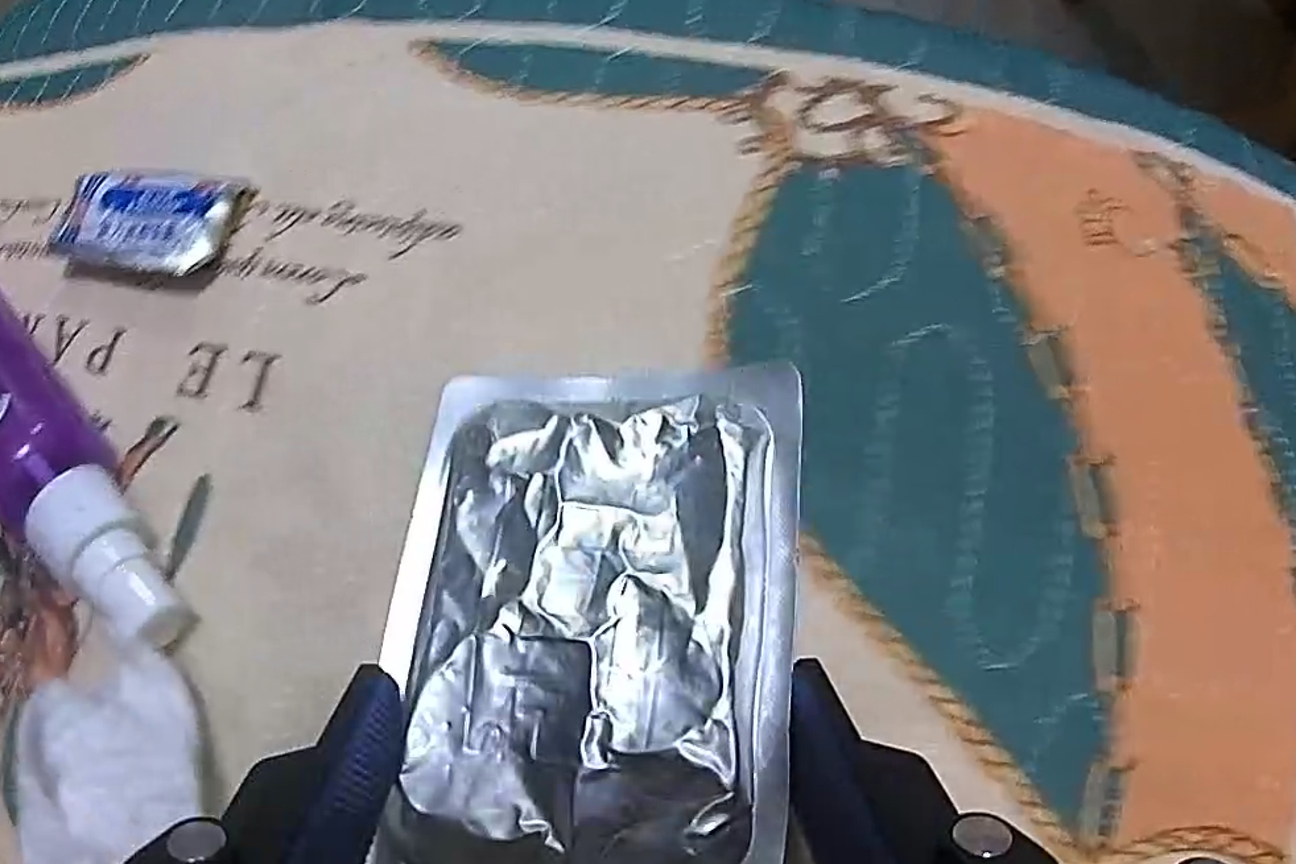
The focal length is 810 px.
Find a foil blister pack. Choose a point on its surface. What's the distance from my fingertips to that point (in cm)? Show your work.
Where the fingertips would meet: at (598, 709), depth: about 12.9 cm
Foil blister pack: at (595, 590), depth: about 12.3 cm
Forward = object depth - fingertip depth = 12.3 - 12.9 = -0.6 cm
Right of the fingertips: about 0.0 cm
Down from the fingertips: about -2.1 cm
Distance = sqrt(forward^2 + right^2 + down^2) = sqrt((-0.6)^2 + 0.0^2 + (-2.1)^2) = 2.2 cm
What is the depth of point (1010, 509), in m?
0.132
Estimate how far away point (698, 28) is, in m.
0.176
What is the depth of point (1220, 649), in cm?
11.5
